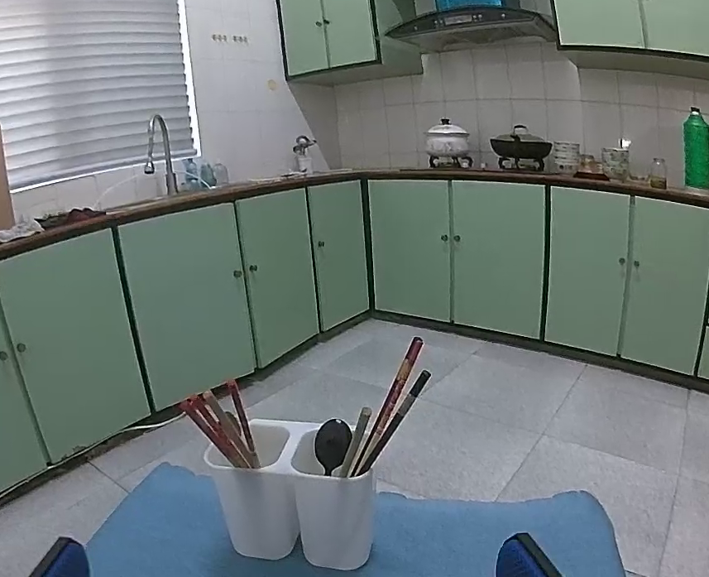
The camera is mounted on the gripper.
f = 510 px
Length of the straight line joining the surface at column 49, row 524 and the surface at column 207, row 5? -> Best guess: 2.48 meters.
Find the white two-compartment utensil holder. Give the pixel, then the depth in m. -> column 300, row 512, 0.42 meters
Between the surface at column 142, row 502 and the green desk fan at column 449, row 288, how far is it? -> This image doesn't seem to have a green desk fan in it.
